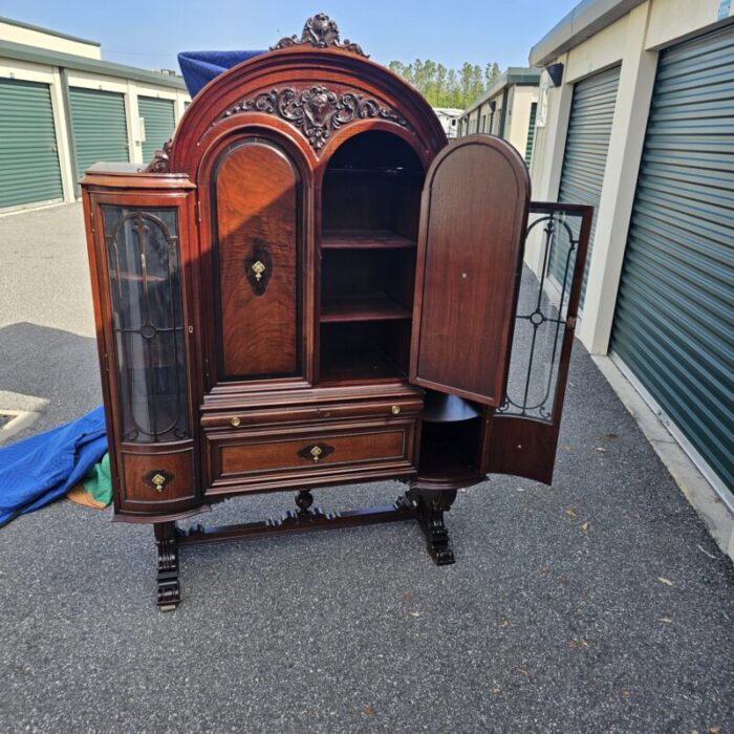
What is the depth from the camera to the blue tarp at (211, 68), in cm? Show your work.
Edge pixels: (190, 96), (264, 50)
Real span parallel to the image plane ≈ 39.3 cm
Span in the image = √((264 - 190)² + (96 - 50)²) = 87 px
Focal length ≈ 630 px
Distance = focal length × real span / span in the image = 630 × 39.3 / 87 = 284.6 cm
